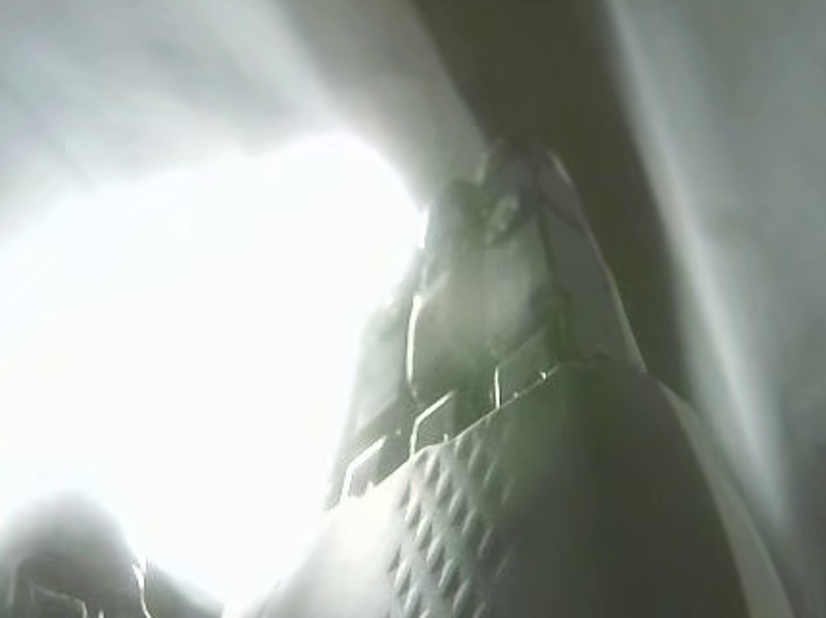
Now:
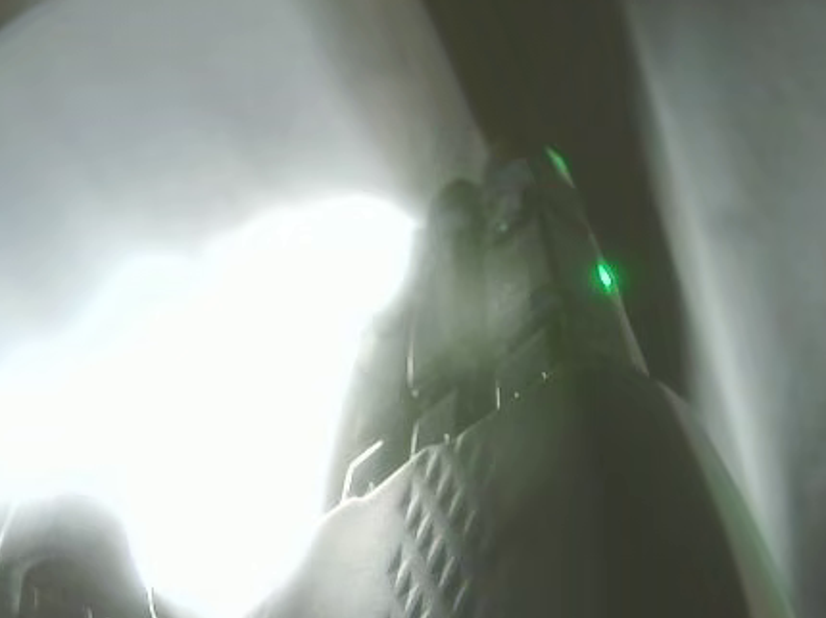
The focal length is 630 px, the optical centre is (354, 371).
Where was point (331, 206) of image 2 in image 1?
[287, 147]
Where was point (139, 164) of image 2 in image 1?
[86, 117]
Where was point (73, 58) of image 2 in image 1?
[9, 9]
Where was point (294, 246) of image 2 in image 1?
[253, 194]
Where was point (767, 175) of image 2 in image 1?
[727, 65]
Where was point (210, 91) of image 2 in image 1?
[151, 32]
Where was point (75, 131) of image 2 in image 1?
[19, 87]
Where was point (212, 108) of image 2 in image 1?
[154, 50]
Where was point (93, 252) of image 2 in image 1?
[50, 215]
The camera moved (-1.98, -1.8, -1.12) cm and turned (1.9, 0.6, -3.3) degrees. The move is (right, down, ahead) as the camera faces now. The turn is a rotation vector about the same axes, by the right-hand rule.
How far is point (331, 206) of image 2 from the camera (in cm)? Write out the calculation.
Same point in image 1: (287, 147)
Lens distortion: small
Corrected for the turn = (287, 147) rotated by (-1.9, -0.6, 3.3) degrees = (293, 166)
Shift in y = 166 - 206 = -40 px
Pixels from centre = 166 - 371 = -205 px
Depth = (focal length · move down - pixels from centre · move ahead) / shift = (630 · (-1.8) - (-205) · (-1.12)) / (-40) = (-1134 - 229.6) / (-40) = -1363.6 / (-40) = 34.1 cm
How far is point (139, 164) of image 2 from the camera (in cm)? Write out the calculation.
Same point in image 1: (86, 117)
Lens distortion: small
Corrected for the turn = (86, 117) rotated by (-1.9, -0.6, 3.3) degrees = (96, 125)
Shift in x = 96 - 139 = -43 px
Pixels from centre = 96 - 354 = -258 px
Depth = (focal length · move right - pixels from centre · move ahead) / shift = (630 · (-1.98) - (-258) · (-1.12)) / (-43) = (-1247.4 - 288.96) / (-43) = -1536.36 / (-43) = 35.7 cm
